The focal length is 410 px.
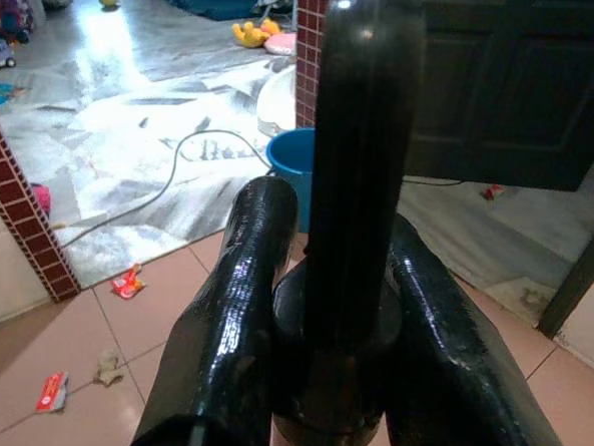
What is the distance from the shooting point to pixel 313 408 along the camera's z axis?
6.6 centimetres

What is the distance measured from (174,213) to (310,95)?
0.59 metres

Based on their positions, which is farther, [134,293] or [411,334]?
[134,293]

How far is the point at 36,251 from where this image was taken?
3.068 feet

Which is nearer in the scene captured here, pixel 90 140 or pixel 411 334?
pixel 411 334

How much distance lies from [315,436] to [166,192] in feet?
4.67

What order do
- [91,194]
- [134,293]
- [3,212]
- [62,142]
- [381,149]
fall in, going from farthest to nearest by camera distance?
[62,142] → [91,194] → [134,293] → [3,212] → [381,149]

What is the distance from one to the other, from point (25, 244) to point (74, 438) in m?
0.43

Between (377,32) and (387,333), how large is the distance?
4.2 cm

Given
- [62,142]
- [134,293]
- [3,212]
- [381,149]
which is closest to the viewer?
[381,149]

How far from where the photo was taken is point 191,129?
1763 millimetres

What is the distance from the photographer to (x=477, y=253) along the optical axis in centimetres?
117.9

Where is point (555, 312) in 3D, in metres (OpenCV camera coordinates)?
(0.592, 0.204, 0.946)

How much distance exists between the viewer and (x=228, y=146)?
1.65m

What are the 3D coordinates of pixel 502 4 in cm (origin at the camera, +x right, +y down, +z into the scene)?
(54.3, -57.9, 107.6)

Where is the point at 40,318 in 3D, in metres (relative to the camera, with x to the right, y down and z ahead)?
(-0.632, 0.234, 1.003)

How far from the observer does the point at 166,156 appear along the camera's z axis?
5.229 ft

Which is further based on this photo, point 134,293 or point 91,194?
point 91,194

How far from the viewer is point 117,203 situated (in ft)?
4.48

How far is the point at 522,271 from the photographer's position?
1127mm

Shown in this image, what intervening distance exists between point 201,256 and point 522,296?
0.87 meters

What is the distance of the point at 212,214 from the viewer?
4.325 ft

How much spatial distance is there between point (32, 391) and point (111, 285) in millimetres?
303
